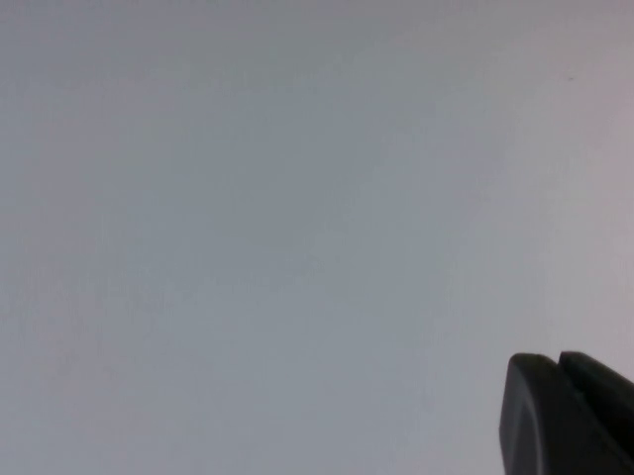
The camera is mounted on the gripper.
(1) What's the as-the-crow-flies distance from point (632,141) to point (624,411) (millimetres)?
Solution: 446
(2) Tell me how far into the scene point (632,141) sits, measured from the camera. Use millimetres.
Solution: 470
(3) What distance separates point (624,411) from the camera (millimetres)?
Solution: 87
(4) What depth would a depth sensor at the camera report for point (631,158) (millimetres)?
Solution: 469
(5) What's the range from the camera to point (631,391) (millimetres)?
Solution: 94
